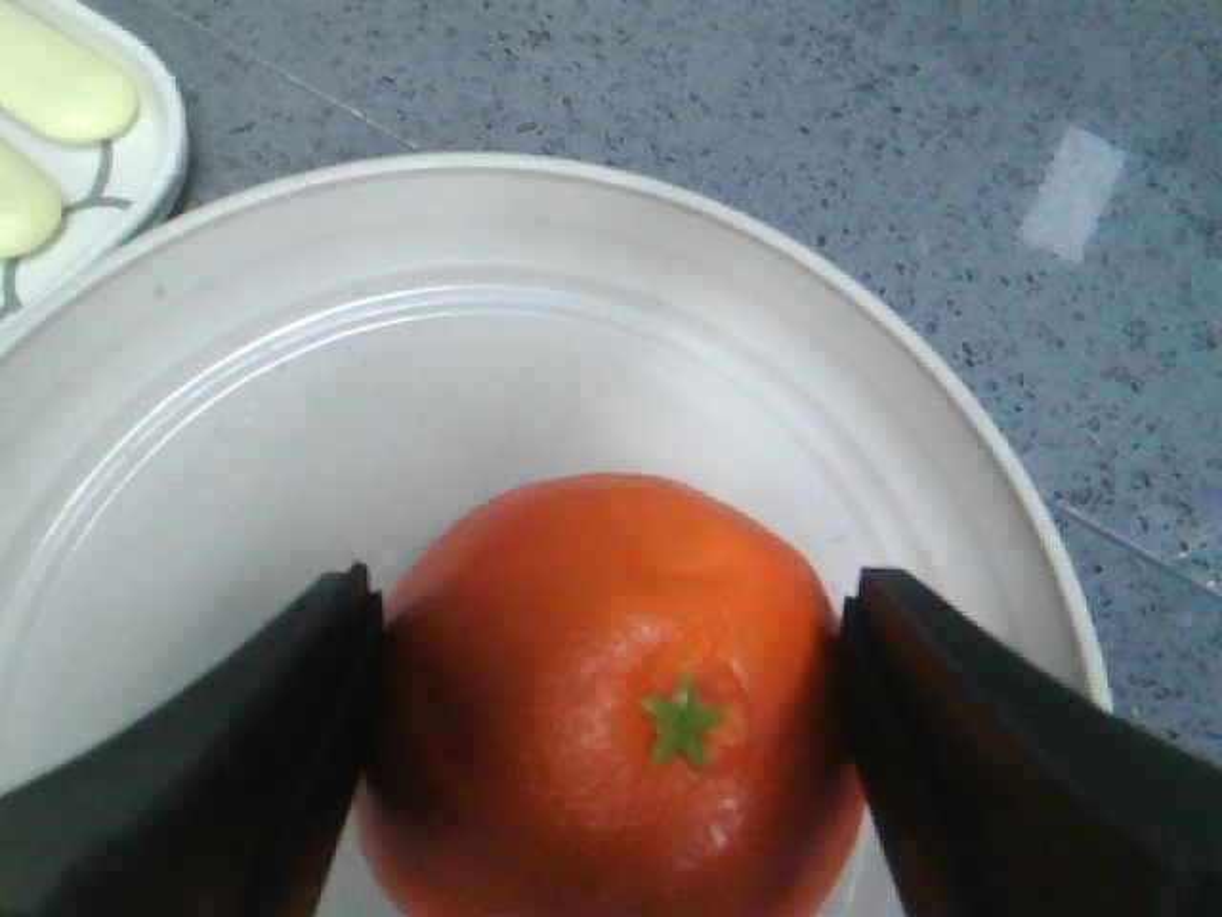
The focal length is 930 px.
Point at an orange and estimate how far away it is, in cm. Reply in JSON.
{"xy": [613, 744], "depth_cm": 9.8}
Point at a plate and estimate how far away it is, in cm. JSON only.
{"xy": [121, 182], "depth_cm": 19.1}
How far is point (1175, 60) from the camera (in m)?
0.239
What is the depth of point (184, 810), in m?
0.072
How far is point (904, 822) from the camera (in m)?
0.099
